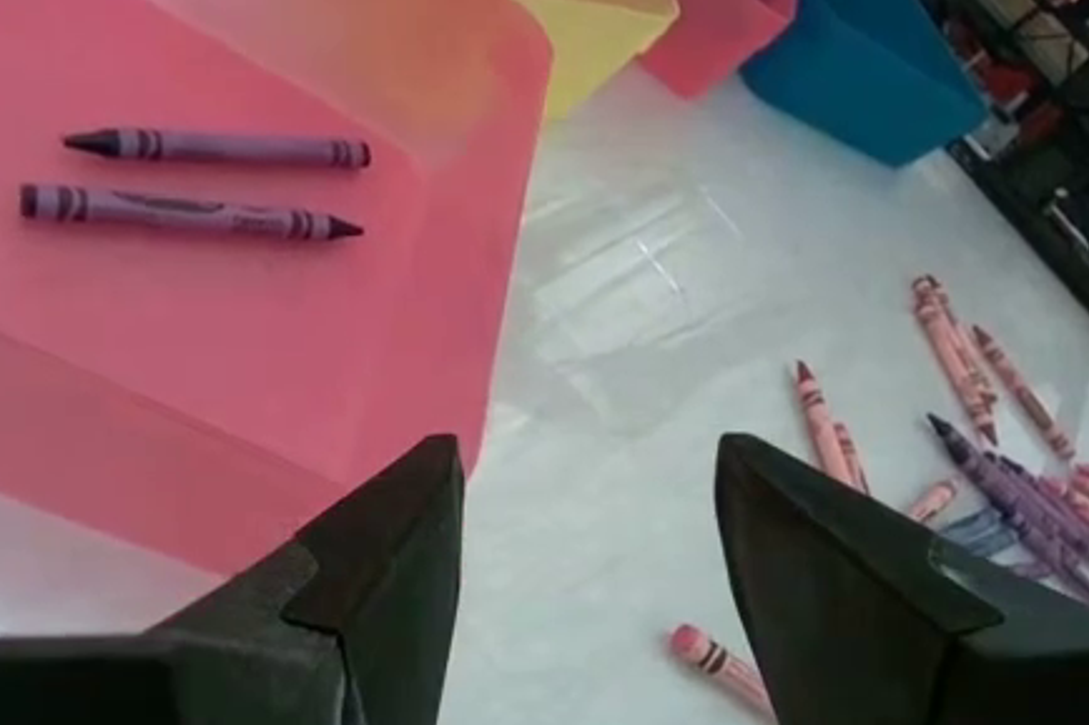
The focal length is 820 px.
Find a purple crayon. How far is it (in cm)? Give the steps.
Position in the image: (51, 201)
Endpoints: (20, 200), (360, 227)
Size in the image = sqrt((360 - 20)^2 + (227 - 200)^2) = 341 px
True size ≈ 9.2 cm
Distance from the camera = focal length * true size / size in the image = 820 * 9.2 / 341 = 22.1 cm
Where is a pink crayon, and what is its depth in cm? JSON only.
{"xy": [693, 648], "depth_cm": 24.3}
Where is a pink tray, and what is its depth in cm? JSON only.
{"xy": [169, 380], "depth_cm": 20.5}
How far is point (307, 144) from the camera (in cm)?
26.3
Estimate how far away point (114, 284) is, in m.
0.210
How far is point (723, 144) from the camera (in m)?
0.440
